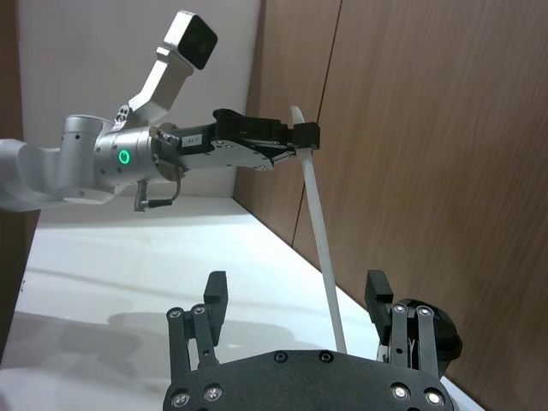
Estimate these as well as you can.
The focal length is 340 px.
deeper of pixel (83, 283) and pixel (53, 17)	pixel (53, 17)
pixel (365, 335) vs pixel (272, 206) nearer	pixel (365, 335)
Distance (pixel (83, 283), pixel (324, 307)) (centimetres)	39.5
